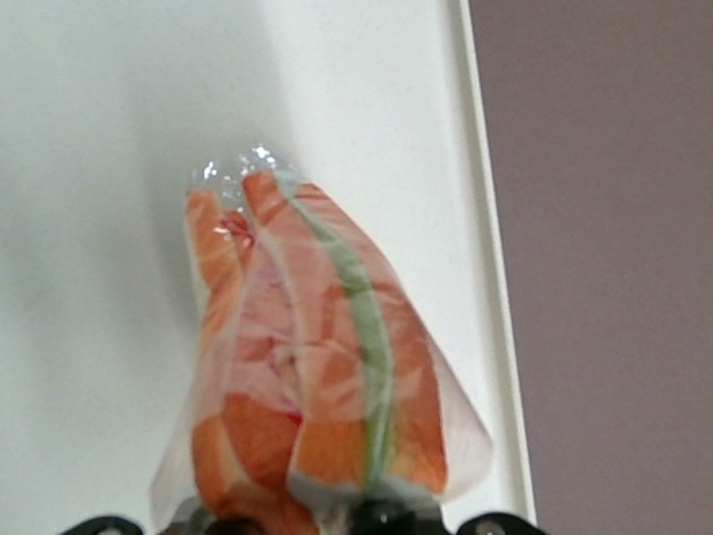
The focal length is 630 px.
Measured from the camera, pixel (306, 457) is 105 mm away.
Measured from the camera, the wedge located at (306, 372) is 115 mm away.
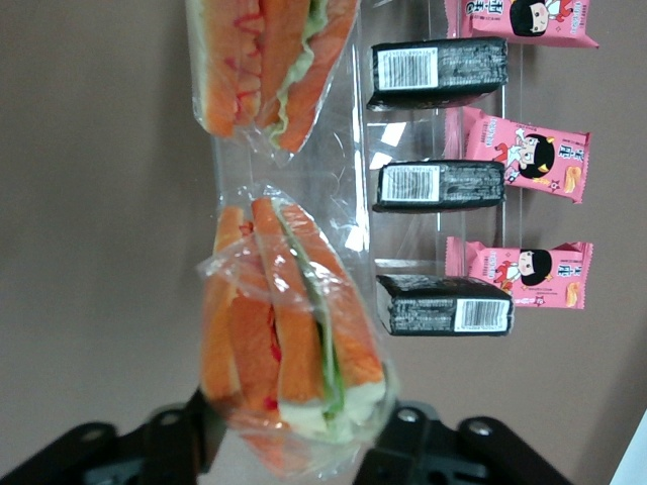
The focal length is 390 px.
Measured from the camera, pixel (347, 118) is 199 mm away.
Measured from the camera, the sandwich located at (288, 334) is 117 mm away.
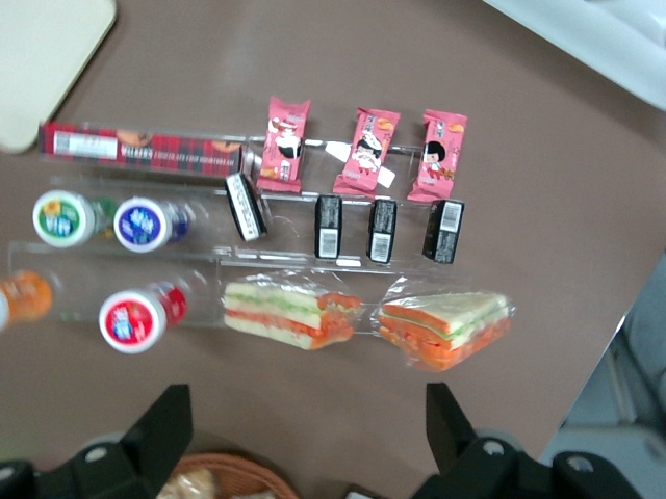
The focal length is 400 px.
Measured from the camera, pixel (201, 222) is 574 mm away.
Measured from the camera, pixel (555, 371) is 633 mm away.
